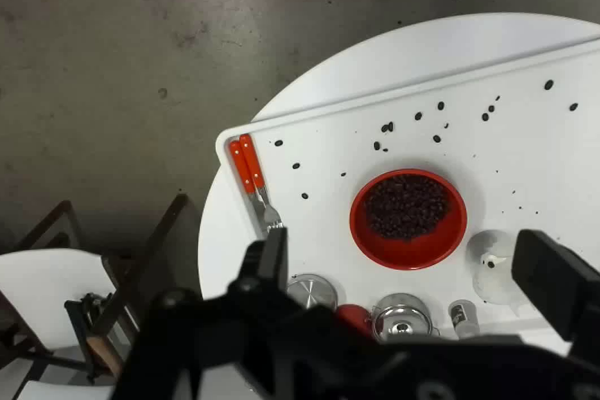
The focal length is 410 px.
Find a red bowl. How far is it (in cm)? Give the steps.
Location: (418, 250)
Edges: (350, 219), (466, 219)
Span in the image = 466 − 350 = 116 px
Physical span ≈ 16.9 cm
Distance from the camera = focal length × physical span ÷ span in the image = 410 × 16.9 ÷ 116 = 59.7 cm
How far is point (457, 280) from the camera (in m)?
0.691
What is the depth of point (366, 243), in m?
0.642
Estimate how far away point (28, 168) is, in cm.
167.0
